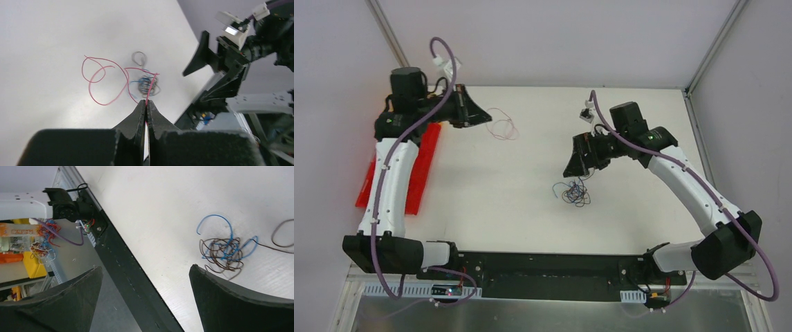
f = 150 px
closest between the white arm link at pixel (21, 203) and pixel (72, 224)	the white arm link at pixel (21, 203)
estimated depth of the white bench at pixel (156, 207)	39 centimetres
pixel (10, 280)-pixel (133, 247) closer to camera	pixel (133, 247)
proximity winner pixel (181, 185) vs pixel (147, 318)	pixel (181, 185)
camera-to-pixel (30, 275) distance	233 centimetres
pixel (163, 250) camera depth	39 centimetres
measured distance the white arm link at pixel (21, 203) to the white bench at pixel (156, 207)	35 centimetres
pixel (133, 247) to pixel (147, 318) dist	21 centimetres
